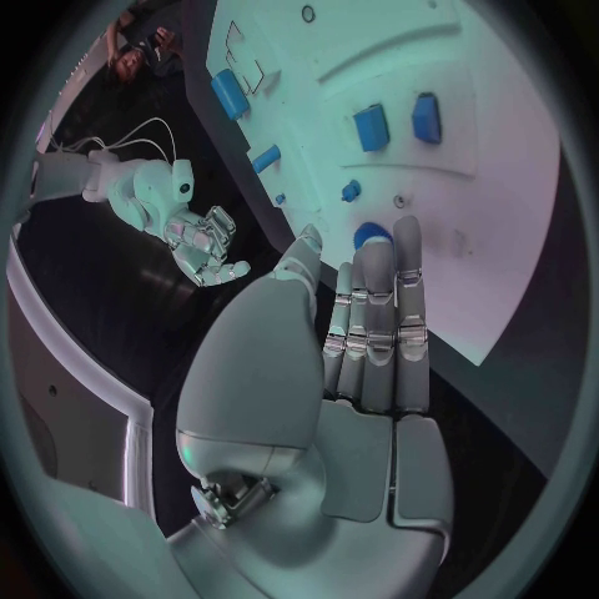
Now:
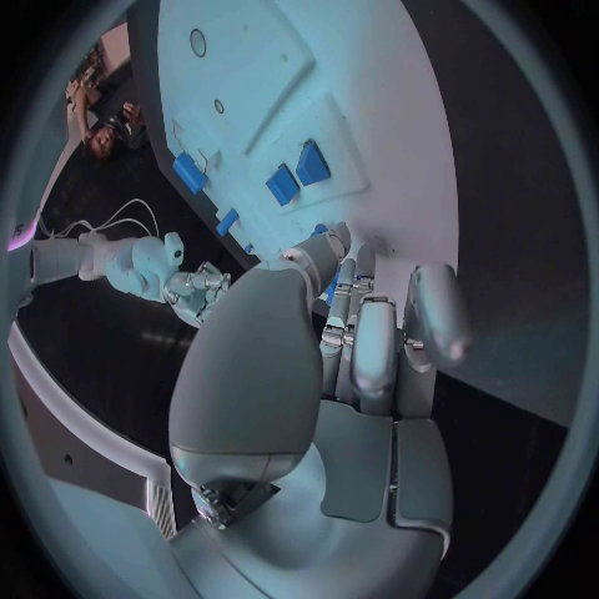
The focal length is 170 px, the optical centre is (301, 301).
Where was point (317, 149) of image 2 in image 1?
[436, 106]
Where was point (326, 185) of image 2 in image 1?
[427, 150]
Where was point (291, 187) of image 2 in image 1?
[383, 135]
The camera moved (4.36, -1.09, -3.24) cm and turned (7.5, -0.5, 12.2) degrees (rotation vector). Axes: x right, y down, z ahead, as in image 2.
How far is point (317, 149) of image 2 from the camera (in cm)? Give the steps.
Match in image 1: (436, 106)
Lens distortion: too large to triangulate
Depth ≈ 9.2 cm
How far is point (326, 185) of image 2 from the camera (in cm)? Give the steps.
Match in image 1: (427, 150)
Lens distortion: too large to triangulate
Depth ≈ 11.1 cm
